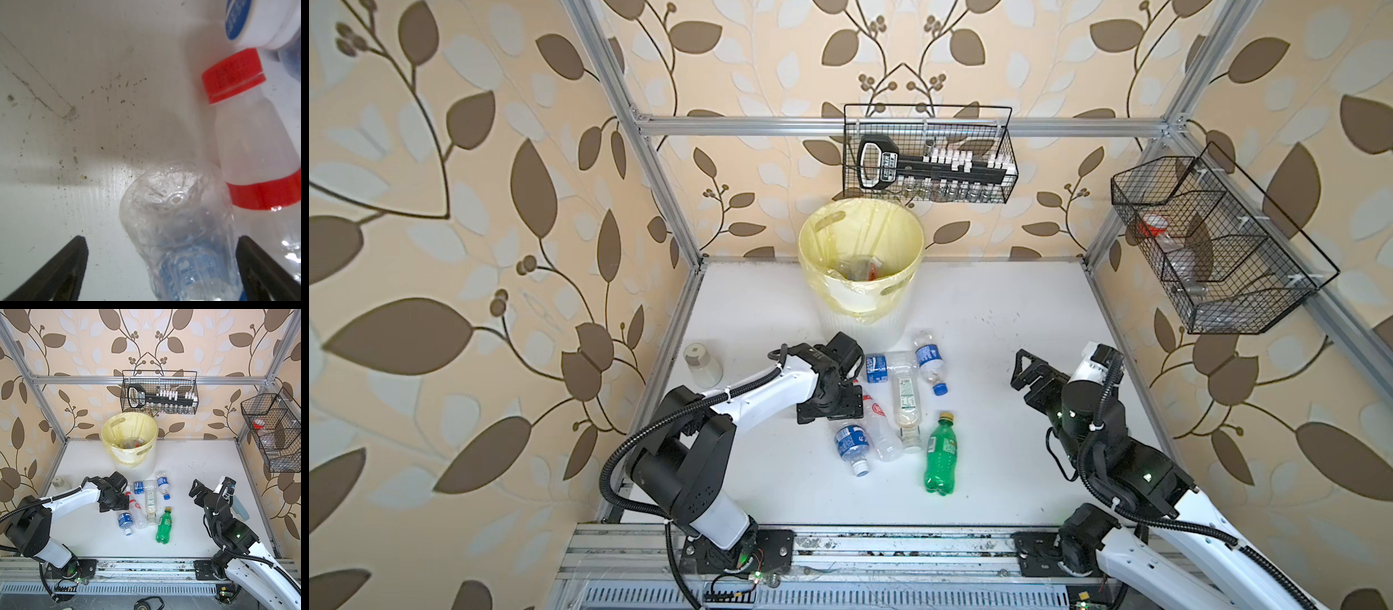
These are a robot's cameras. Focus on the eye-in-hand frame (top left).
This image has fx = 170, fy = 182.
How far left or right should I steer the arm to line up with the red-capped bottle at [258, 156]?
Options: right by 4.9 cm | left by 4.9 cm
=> right by 4.9 cm
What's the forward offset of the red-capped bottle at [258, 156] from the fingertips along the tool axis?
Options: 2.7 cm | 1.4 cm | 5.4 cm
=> 1.4 cm
